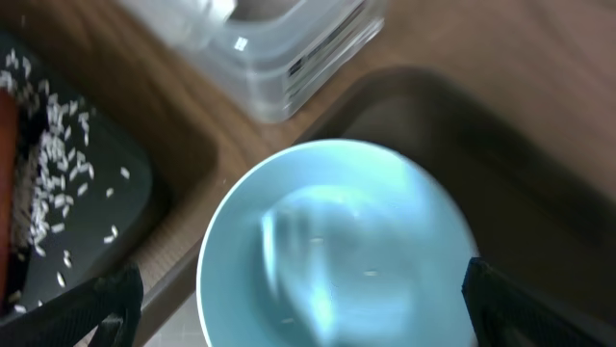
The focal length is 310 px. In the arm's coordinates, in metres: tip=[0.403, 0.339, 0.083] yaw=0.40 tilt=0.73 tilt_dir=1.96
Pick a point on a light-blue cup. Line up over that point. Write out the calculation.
Light-blue cup: at (339, 251)
Where the gripper would land: (303, 278)
Offset right in the picture ≈ 0.021 m
Offset up in the picture ≈ 0.015 m
Picture right, in the arm's axes = (cos(yaw), sin(yaw)) = (cos(0.40), sin(0.40)) = (0.921, 0.389)
Picture up, in the arm's axes = (-sin(yaw), cos(yaw)) = (-0.389, 0.921)
Move = offset right · picture right + offset up · picture up = 0.021 · (0.921, 0.389) + 0.015 · (-0.389, 0.921) = (0.014, 0.022) m
Target = tip + move = (0.403, 0.339) + (0.014, 0.022) = (0.417, 0.361) m
Distance to move = √(0.014² + 0.022²) = 0.026 m
Lined up already (within 0.02 m)? 0.026 ≥ 0.02, so no
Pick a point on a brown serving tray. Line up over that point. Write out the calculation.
Brown serving tray: at (540, 218)
Where the gripper would land: (303, 278)
Offset right in the picture ≈ 0.144 m
Offset up in the picture ≈ 0.036 m
Picture right, in the arm's axes = (cos(yaw), sin(yaw)) = (cos(0.40), sin(0.40)) = (0.921, 0.389)
Picture up, in the arm's axes = (-sin(yaw), cos(yaw)) = (-0.389, 0.921)
Move = offset right · picture right + offset up · picture up = 0.144 · (0.921, 0.389) + 0.036 · (-0.389, 0.921) = (0.119, 0.089) m
Target = tip + move = (0.403, 0.339) + (0.119, 0.089) = (0.522, 0.428) m
Distance to move = √(0.119² + 0.089²) = 0.149 m
Lined up already (within 0.02 m)? 0.149 ≥ 0.02, so no
